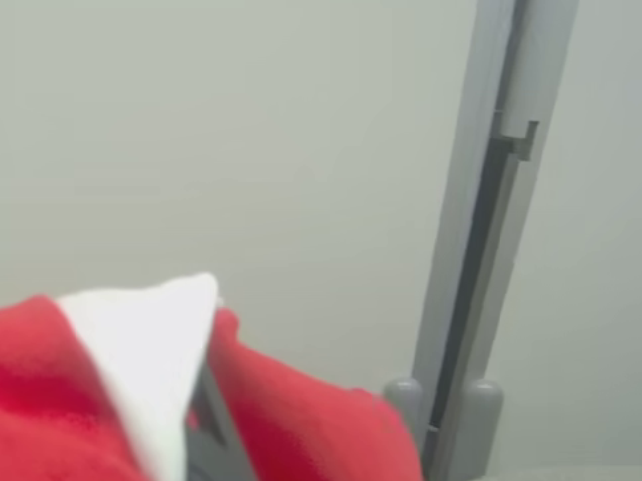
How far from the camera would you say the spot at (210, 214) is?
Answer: 61.6 centimeters from the camera.
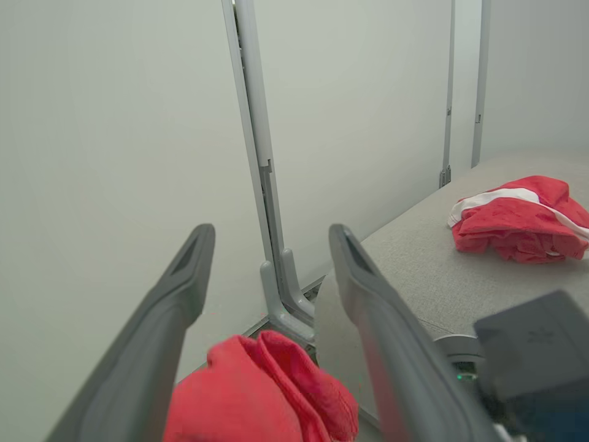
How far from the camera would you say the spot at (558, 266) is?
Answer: 43.2 centimeters from the camera.
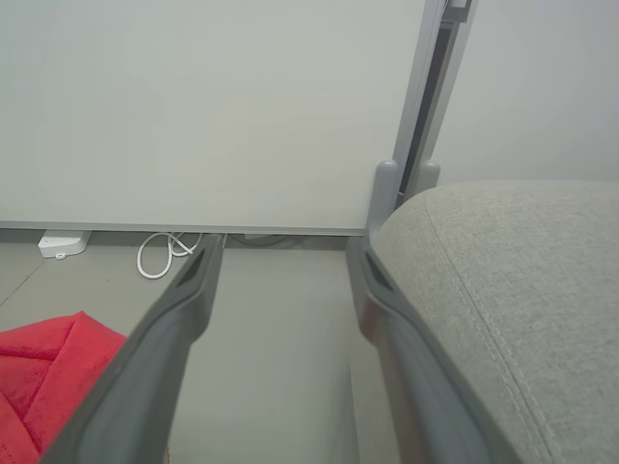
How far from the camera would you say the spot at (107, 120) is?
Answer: 53.7 centimeters from the camera.
